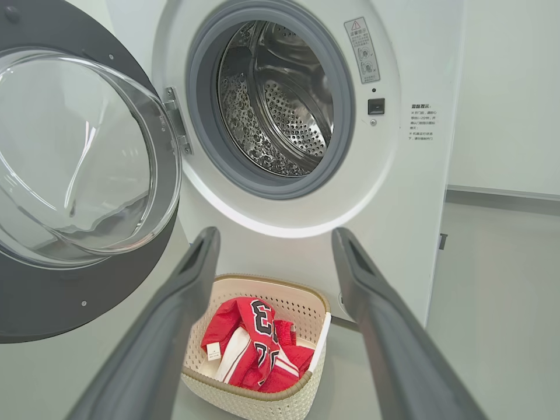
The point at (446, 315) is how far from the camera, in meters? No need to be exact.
0.65 m.

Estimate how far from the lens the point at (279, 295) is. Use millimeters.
610 mm.

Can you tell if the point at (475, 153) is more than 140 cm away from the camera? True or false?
False.

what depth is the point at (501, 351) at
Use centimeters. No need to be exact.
55 cm.

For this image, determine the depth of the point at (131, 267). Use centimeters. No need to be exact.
47 cm.

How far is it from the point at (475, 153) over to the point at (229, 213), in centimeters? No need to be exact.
81 cm.

